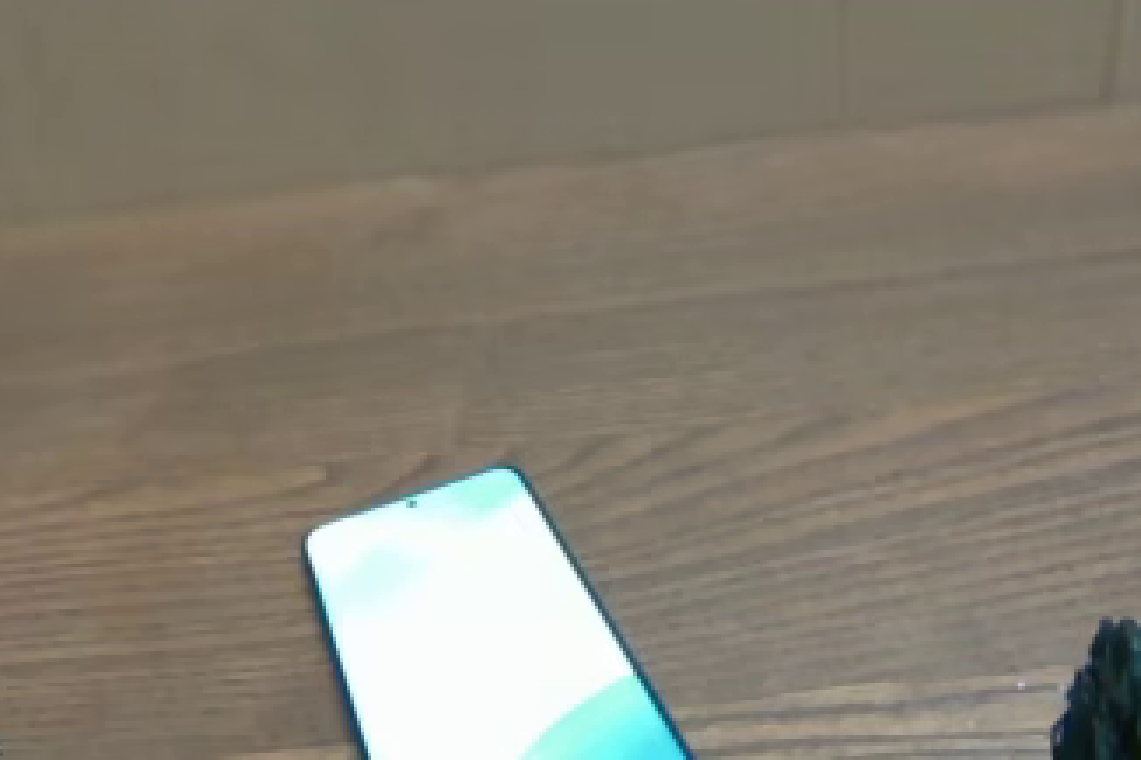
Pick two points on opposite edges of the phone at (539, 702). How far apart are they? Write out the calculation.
True span ≈ 7.2 cm
Edge pixels: (369, 759), (638, 669)
Apparent span = sqrt((638 - 369)^2 + (759 - 669)^2) = 284 px
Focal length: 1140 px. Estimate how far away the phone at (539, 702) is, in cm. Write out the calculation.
Depth = focal length * true span / apparent span = 1140 * 7.2 / 284 = 28.9 cm
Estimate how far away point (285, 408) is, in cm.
44.3
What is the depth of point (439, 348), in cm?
47.0
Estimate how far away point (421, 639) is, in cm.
31.7
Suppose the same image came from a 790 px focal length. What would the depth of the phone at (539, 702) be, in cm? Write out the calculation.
Depth = focal length * true span / apparent span = 790 * 7.2 / 284 = 20.0 cm
